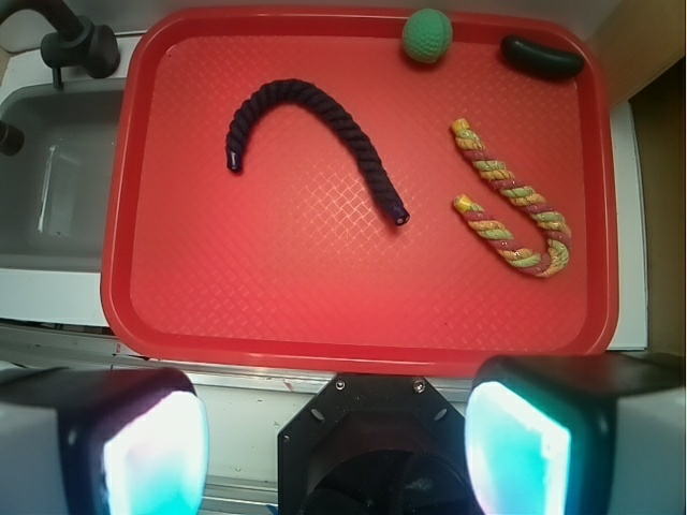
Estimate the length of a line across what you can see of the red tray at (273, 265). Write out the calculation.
Real size ~ 40.6 cm
Opposite edges: (113, 180), (613, 200)
Apparent size = sqrt((613 - 113)**2 + (200 - 180)**2) = 500 px
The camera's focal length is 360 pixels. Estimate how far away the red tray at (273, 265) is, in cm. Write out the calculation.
Distance from the camera = focal length * real size / apparent size = 360 * 40.6 / 500 = 29.2 cm
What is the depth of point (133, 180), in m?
0.295
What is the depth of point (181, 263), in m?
0.293
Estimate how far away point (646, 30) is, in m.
0.214
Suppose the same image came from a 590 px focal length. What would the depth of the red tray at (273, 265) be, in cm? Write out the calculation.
Distance from the camera = focal length * real size / apparent size = 590 * 40.6 / 500 = 47.9 cm
